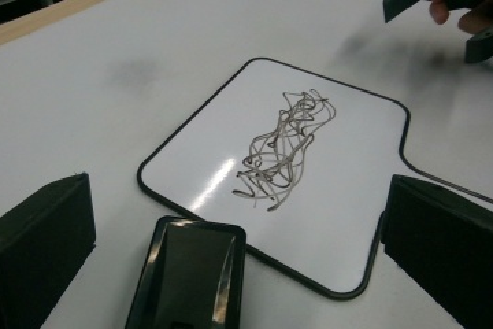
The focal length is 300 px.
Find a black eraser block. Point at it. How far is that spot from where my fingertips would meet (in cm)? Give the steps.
Where the fingertips would meet: at (236, 184), depth ≈ 11.4 cm
Black eraser block: at (189, 283), depth ≈ 13.9 cm
Ahead = object depth - fingertip depth = 13.9 - 11.4 = 2.5 cm
Right of the fingertips ≈ -2.0 cm
Down from the fingertips ≈ 4.8 cm
Total distance = √(ahead² + right² + down²) = √(2.5² + (-2.0)² + 4.8²) = 5.8 cm
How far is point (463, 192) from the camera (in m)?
0.211
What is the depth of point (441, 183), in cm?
21.6
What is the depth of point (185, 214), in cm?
19.3
